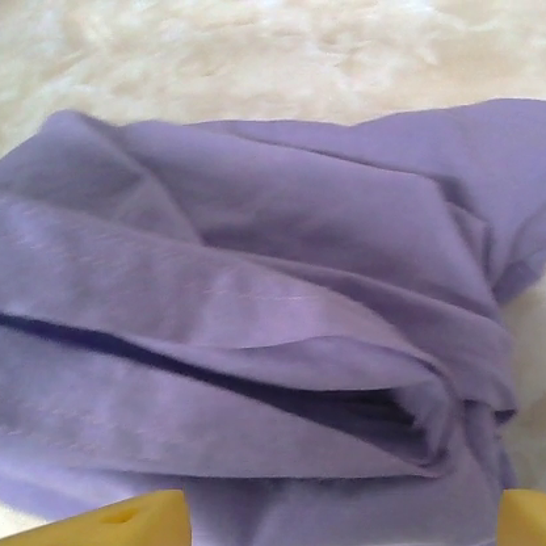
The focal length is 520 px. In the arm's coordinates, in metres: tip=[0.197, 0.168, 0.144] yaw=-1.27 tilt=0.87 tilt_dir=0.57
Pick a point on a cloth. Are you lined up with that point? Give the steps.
Cloth: at (242, 315)
Spot straight below the gripper: (405, 519)
Gap right in the image ≈ -0.030 m
Gap up in the image ≈ 0.048 m
Image right, in the arm's axes = (cos(yaw), sin(yaw)) = (cos(-1.27), sin(-1.27)) = (0.296, -0.955)
Image up, in the arm's axes = (-sin(yaw), cos(yaw)) = (0.955, 0.296)
Move = gap right × image right + gap up × image up = -0.030 × (0.296, -0.955) + 0.048 × (0.955, 0.296) = (0.037, 0.043) m
Goal = tip + move = (0.197, 0.168) + (0.037, 0.043) = (0.234, 0.211) m
Length of the move = √(0.037² + 0.043²) = 0.057 m
Lined up (within 0.02 m)? 0.057 ≥ 0.02, so no
